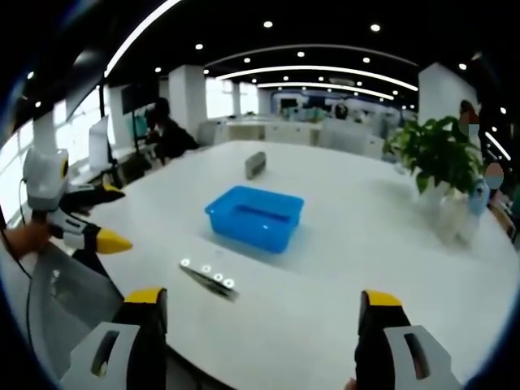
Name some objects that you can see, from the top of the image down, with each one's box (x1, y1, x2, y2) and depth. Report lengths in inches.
1. black monitor: [121, 79, 159, 115]; 44.2 in
2. black monitor: [308, 96, 325, 108]; 170.2 in
3. black monitor: [280, 98, 298, 109]; 173.9 in
4. blue plastic bin: [205, 186, 304, 254]; 14.9 in

